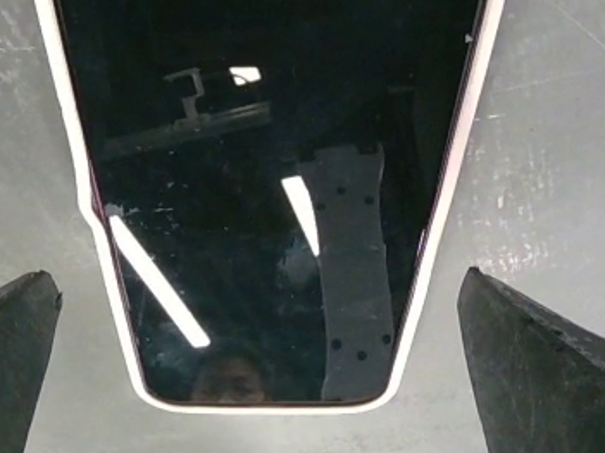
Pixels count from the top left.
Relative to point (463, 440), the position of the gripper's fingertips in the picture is higher.
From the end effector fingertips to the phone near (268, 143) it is 1.4 inches.
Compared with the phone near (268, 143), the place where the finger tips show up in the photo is lower.
